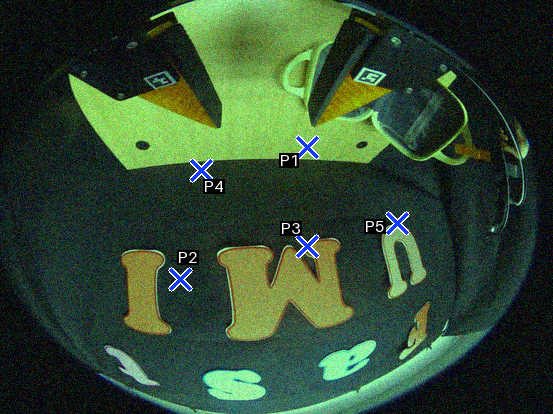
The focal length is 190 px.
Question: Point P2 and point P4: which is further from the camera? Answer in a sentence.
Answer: Given point P2 and point P4, the farther one from the lens is point P4.

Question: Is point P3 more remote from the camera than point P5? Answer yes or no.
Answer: No

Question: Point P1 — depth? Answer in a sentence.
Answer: The distance between the lens and point P1 is 64.3 cm.

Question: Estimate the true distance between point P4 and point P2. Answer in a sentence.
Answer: Measured point to point, point P4 and point P2 are 39.8 cm apart.

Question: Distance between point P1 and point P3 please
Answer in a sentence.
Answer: As the crow flies, point P1 to point P3 is 40.0 cm.

